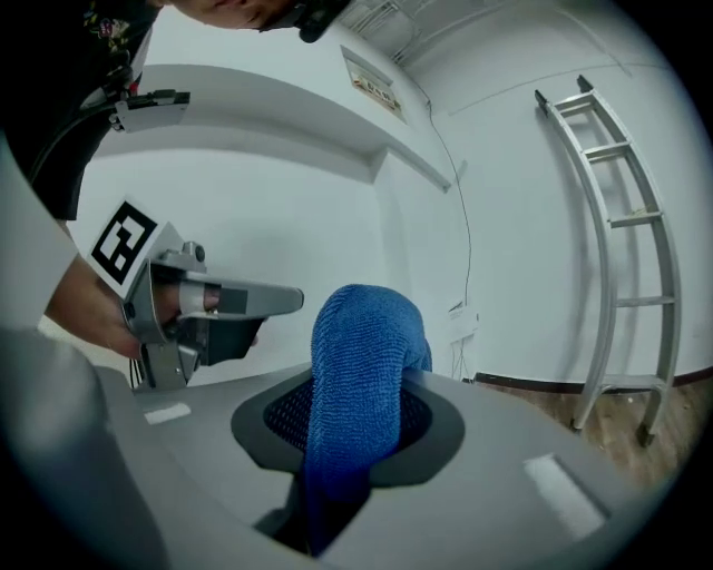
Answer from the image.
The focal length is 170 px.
| camera-nearest of the cloth near 354,379 and the point at 411,165 | The cloth near 354,379 |
| d(the point at 345,356, the cloth near 354,379) | 1 centimeter |
| the point at 322,360 camera range | 7 centimeters |
